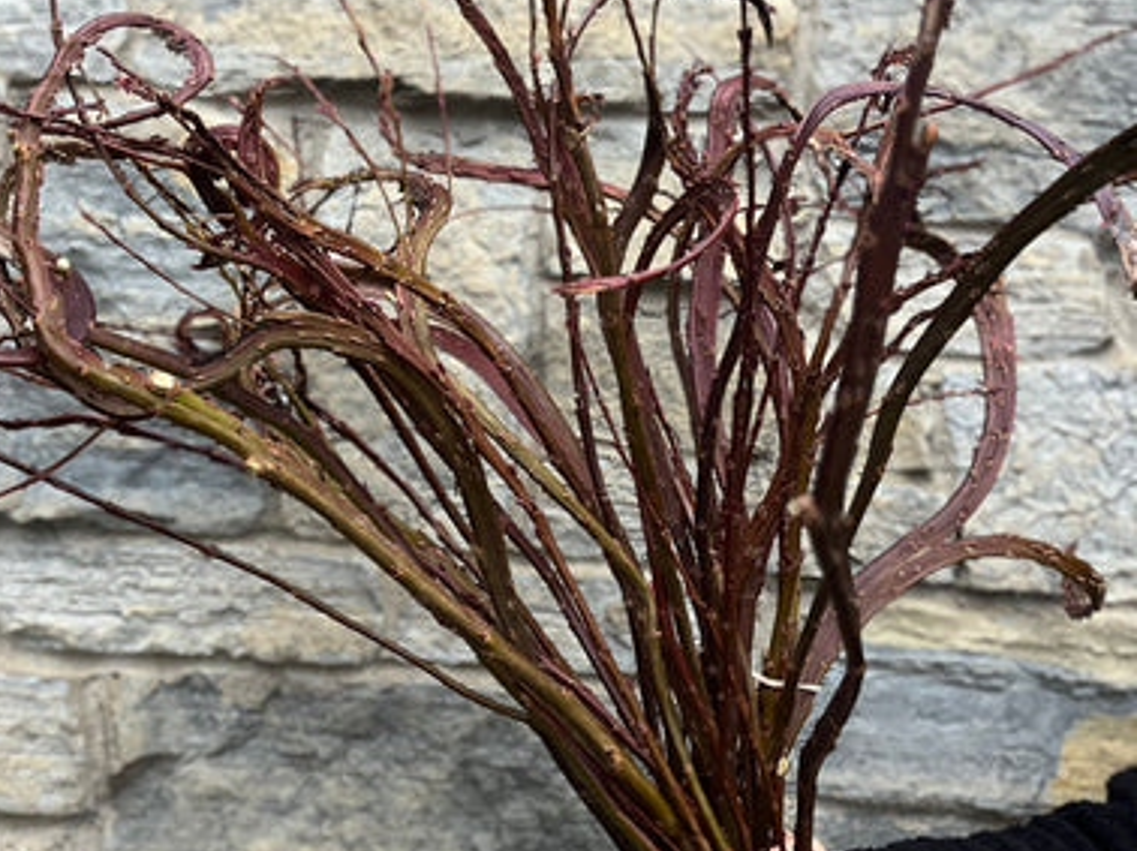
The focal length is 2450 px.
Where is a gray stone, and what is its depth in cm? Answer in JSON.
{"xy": [431, 25], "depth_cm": 159.6}
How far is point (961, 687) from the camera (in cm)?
159.3
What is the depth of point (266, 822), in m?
1.62
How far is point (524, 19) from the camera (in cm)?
160.8
